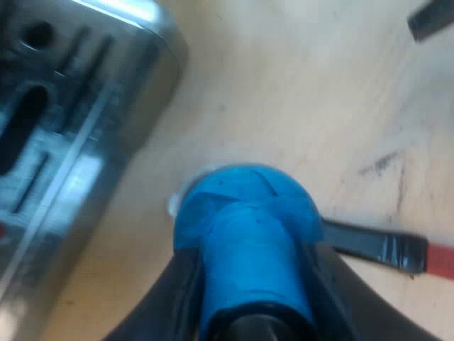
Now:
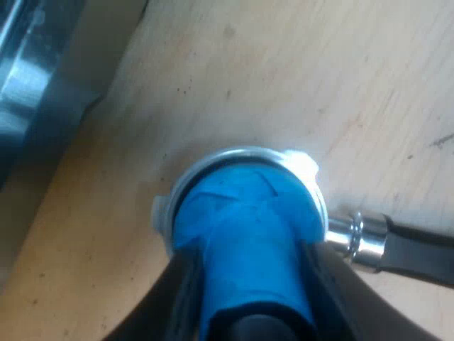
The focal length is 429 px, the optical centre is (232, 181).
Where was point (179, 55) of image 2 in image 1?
[191, 122]
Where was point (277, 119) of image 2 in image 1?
[253, 158]
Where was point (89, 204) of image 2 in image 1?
[135, 211]
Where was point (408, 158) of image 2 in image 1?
[341, 182]
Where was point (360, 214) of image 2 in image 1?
hidden
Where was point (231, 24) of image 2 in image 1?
[223, 103]
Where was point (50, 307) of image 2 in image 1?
[108, 276]
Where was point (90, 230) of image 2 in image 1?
[135, 227]
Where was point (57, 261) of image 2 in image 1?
[114, 246]
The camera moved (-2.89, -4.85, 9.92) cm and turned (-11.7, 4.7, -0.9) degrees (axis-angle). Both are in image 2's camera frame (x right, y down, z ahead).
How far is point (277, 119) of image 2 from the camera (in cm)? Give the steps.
Same point in image 1: (253, 158)
Lens distortion: small
Corrected for the turn = (253, 158) rotated by (11.7, -4.7, 0.9) degrees = (219, 68)
Disparity in x = 219 − 277 = -58 px
Pixels from centre = 219 − 232 = -13 px
Depth = (focal length × move right − pixels from centre × move ahead) / disparity = (429 × (-2.89) − (-13) × 9.92) / (-58) = (-1239.81 − (-128.96)) / (-58) = -1110.85 / (-58) = 19.2 cm
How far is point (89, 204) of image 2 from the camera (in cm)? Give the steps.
Same point in image 1: (135, 211)
Lens distortion: small
Corrected for the turn = (135, 211) rotated by (11.7, -4.7, 0.9) degrees = (97, 121)
Disparity in y = 121 − 204 = -83 px
Pixels from centre = 121 − 181 = -60 px
Depth = (focal length × move down − pixels from centre × move ahead) / disparity = (429 × (-4.85) − (-60) × 9.92) / (-83) = (-2080.65 − (-595.2)) / (-83) = -1485.45 / (-83) = 17.9 cm
